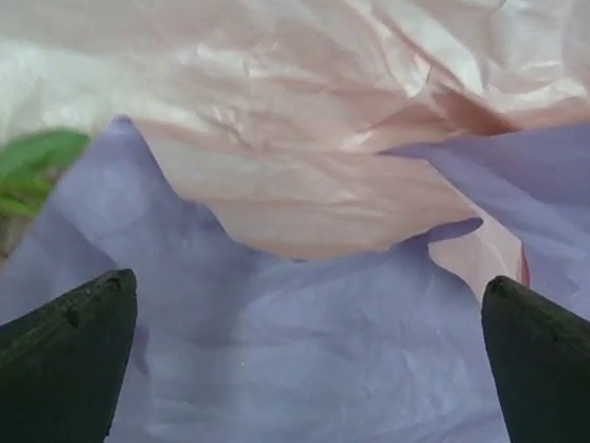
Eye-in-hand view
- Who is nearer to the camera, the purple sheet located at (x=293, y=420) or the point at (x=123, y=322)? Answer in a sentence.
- Checking the purple sheet located at (x=293, y=420) against the point at (x=123, y=322), the one with less depth is the point at (x=123, y=322).
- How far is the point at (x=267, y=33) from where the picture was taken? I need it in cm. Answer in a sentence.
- The distance from the camera to the point at (x=267, y=33) is 25.9 cm.
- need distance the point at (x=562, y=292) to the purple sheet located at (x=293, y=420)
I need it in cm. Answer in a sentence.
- The distance from the point at (x=562, y=292) to the purple sheet located at (x=293, y=420) is 15.9 cm.
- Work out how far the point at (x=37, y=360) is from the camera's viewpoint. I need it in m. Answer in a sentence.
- From where the picture was taken, the point at (x=37, y=360) is about 0.099 m away.
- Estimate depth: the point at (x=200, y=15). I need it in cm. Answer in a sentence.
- The range from the camera to the point at (x=200, y=15) is 25.1 cm.
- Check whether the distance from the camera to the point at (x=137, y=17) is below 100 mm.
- No.
